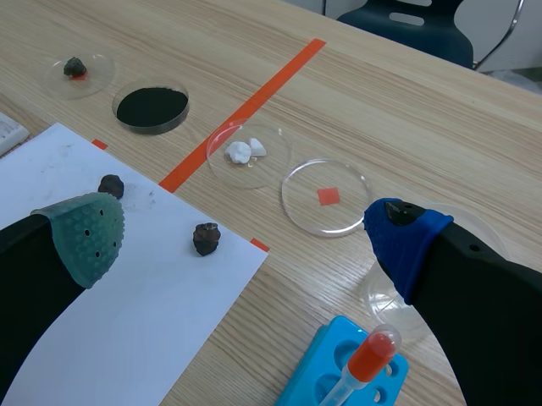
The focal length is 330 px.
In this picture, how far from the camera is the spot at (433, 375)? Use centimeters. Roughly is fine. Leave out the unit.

26

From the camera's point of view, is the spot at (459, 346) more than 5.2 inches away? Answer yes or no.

no

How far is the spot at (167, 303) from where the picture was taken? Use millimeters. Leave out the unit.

283

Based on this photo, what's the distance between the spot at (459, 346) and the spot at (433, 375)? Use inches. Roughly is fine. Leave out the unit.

9

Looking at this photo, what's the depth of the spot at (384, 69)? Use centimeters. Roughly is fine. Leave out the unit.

46

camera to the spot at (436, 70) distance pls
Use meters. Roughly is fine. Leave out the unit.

0.46

